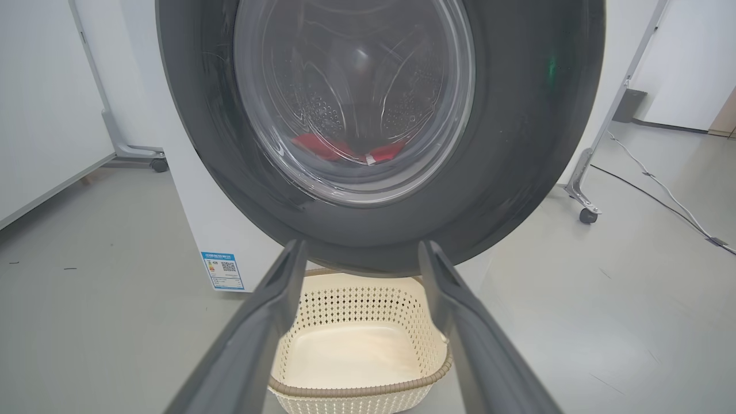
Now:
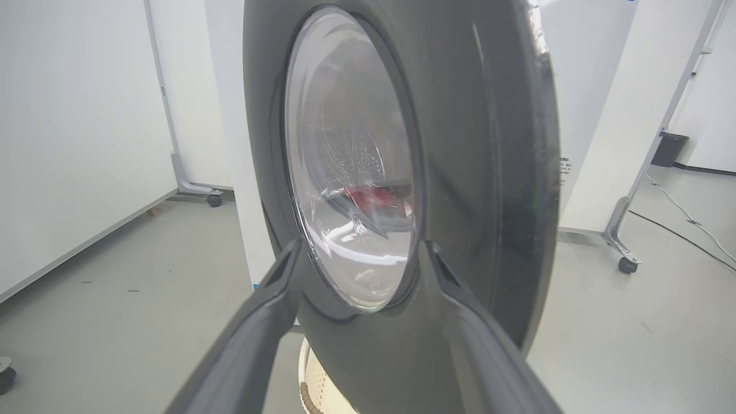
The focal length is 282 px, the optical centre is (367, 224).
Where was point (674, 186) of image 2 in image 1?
[631, 140]
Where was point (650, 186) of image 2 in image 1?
[609, 141]
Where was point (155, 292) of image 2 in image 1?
[95, 269]
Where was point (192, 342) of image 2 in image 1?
[140, 319]
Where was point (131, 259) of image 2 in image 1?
[66, 234]
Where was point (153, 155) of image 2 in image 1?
[79, 114]
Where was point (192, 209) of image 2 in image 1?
[135, 176]
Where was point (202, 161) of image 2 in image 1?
[140, 120]
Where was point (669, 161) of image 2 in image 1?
[628, 117]
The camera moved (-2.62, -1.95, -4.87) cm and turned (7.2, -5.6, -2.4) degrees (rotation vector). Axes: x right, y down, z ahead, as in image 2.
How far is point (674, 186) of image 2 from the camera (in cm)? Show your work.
Same point in image 1: (631, 140)
Lens distortion: too large to triangulate
Estimated depth ≈ 207.6 cm
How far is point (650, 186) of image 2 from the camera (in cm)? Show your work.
Same point in image 1: (609, 141)
Lens distortion: too large to triangulate
Estimated depth ≈ 202.5 cm
